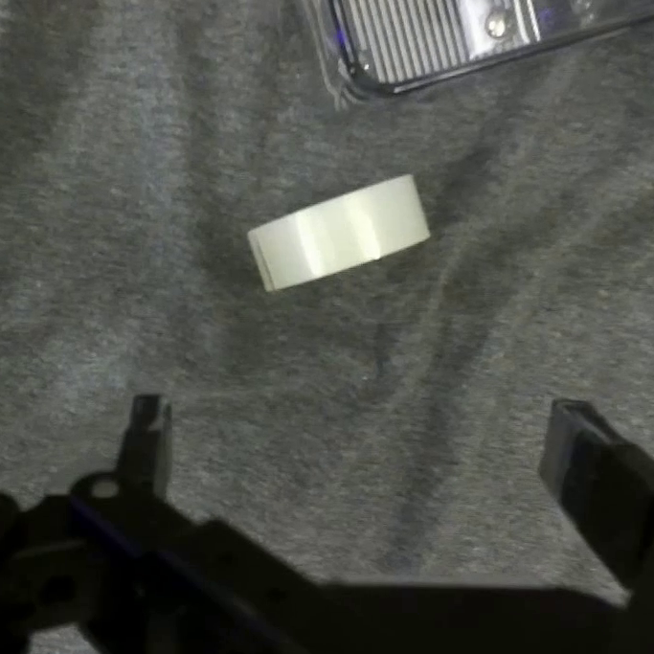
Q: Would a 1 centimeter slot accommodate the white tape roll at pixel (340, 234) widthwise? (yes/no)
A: No
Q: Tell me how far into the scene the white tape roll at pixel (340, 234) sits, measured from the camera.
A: Approx. 0.210 meters
